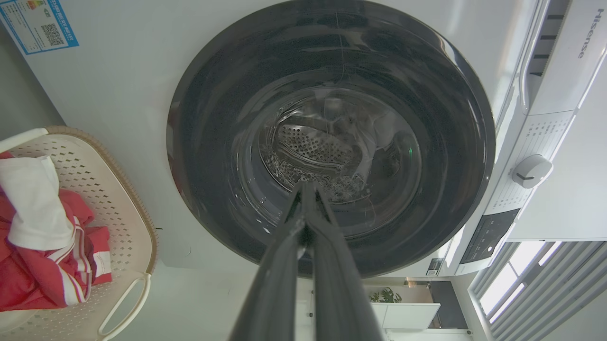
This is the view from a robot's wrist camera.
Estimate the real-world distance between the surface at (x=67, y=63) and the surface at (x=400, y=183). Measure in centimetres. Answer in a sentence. The direct distance between the surface at (x=67, y=63) and the surface at (x=400, y=183) works out to 56.8 cm.
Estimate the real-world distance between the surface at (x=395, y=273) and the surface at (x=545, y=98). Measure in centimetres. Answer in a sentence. The direct distance between the surface at (x=395, y=273) and the surface at (x=545, y=98) works out to 41.2 cm.
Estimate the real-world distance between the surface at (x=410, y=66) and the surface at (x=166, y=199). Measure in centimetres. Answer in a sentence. The direct distance between the surface at (x=410, y=66) and the surface at (x=166, y=199) works out to 48.3 cm.
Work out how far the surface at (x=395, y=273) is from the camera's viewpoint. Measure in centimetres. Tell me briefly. The depth of the surface at (x=395, y=273) is 51.7 cm.
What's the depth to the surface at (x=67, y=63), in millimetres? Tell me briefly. The depth of the surface at (x=67, y=63) is 337 mm.
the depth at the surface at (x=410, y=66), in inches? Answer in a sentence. The camera is separated from the surface at (x=410, y=66) by 10.9 in.
